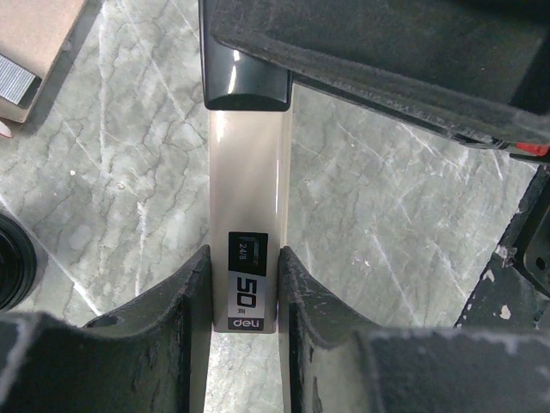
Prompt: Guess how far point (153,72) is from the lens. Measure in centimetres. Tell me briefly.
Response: Estimated at 15.0 cm.

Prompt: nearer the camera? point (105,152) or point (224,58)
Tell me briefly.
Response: Point (224,58) sits closer.

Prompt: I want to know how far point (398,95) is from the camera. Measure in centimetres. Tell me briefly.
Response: 7.8 cm, roughly.

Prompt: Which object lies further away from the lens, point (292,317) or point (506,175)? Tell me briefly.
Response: Point (506,175) is the farther one.

